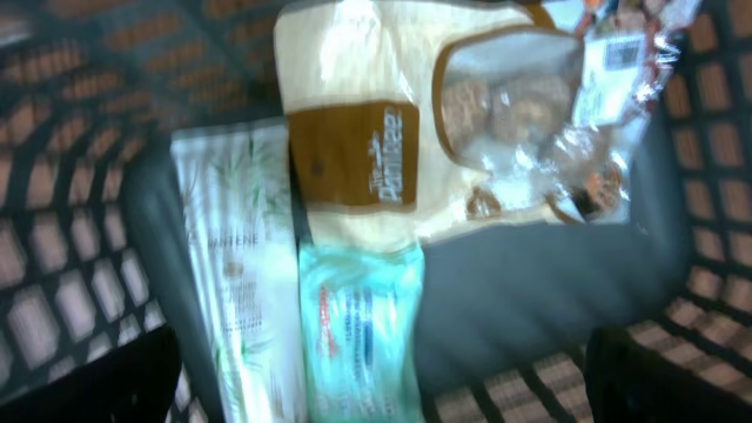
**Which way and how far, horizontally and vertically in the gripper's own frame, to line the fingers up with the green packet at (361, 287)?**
left: 1.1 cm, down: 8.2 cm

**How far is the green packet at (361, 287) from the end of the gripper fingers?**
15.6 cm

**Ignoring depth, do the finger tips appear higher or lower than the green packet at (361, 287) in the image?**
lower

